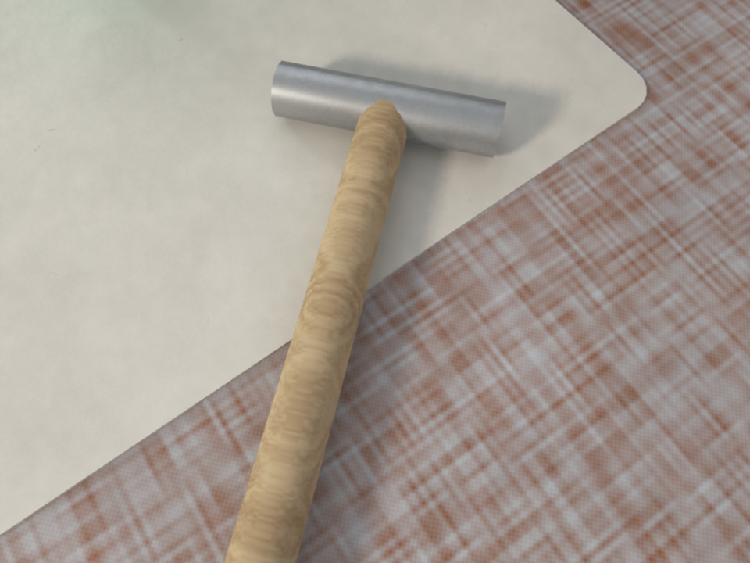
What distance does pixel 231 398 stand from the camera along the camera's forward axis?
9.52 inches

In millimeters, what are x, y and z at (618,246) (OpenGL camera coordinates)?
(114, 16, -267)

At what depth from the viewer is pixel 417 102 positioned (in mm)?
265

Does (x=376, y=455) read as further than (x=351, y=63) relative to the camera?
No

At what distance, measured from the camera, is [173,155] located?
0.937ft

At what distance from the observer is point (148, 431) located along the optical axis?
235 mm

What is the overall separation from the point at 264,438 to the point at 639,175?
21.6cm

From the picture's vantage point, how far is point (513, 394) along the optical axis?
242 mm

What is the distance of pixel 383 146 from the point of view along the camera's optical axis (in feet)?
0.845

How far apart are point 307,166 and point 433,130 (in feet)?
0.212

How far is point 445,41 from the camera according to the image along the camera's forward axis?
31.3cm

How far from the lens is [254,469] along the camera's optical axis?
0.210m

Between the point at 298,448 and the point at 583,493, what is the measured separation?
0.377 ft

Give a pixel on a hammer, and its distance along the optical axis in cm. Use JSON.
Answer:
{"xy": [340, 277], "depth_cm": 23.3}

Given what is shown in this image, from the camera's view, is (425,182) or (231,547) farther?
(425,182)

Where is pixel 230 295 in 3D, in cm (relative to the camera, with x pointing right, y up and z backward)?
(-6.5, -0.6, -25.7)

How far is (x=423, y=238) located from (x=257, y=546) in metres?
0.146

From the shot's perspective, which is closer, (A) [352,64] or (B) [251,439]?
(B) [251,439]
